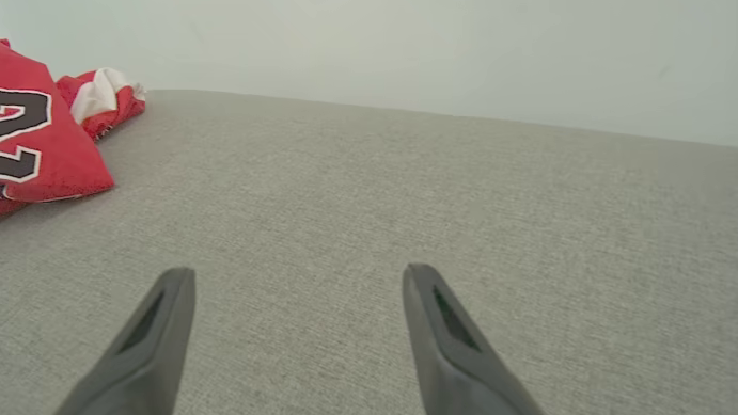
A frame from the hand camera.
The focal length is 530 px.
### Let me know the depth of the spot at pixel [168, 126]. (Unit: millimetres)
460 mm, roughly.

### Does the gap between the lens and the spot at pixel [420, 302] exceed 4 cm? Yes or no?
Yes.

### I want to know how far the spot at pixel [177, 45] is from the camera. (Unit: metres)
The spot at pixel [177, 45] sits about 0.79 m away.

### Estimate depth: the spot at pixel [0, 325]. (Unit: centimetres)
That's 26 cm.

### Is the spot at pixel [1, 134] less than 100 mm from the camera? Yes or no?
No.

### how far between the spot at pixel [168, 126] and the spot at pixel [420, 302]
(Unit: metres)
I get 0.42 m.

